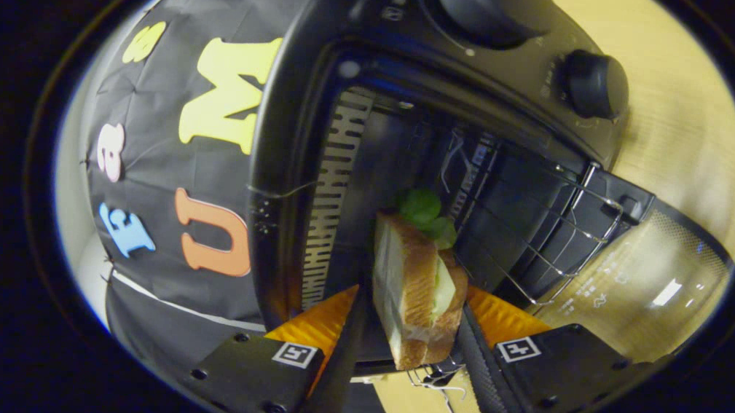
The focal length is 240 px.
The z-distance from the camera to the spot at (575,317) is 104 mm.
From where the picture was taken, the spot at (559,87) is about 62 mm away.
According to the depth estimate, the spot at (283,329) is 86 mm from the camera.
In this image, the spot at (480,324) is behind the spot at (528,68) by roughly 24 mm.
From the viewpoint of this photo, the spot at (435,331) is 97 mm away.
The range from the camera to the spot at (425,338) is 96 mm.
